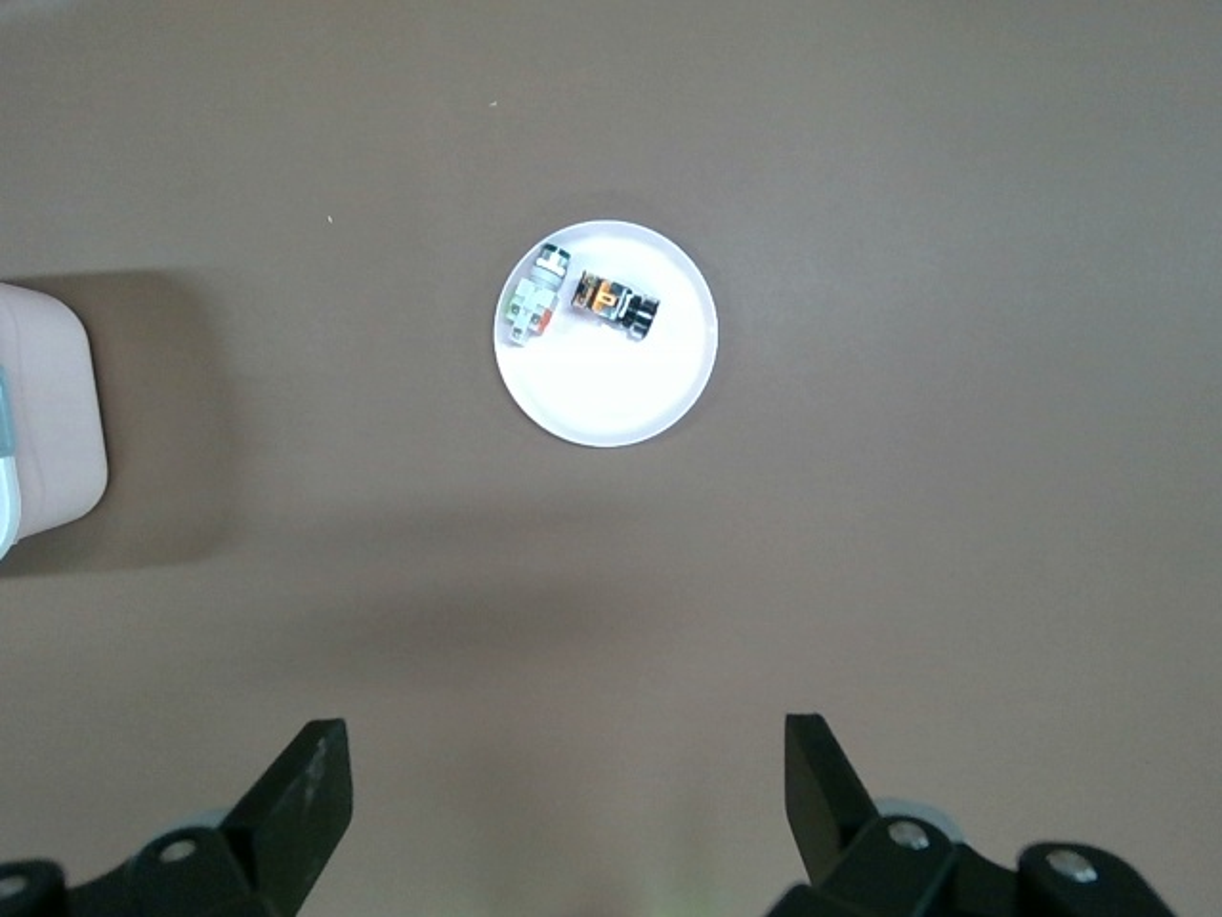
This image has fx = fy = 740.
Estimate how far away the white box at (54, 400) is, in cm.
60.4
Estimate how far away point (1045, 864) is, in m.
0.096
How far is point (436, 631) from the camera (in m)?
0.659
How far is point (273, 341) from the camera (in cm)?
63.3
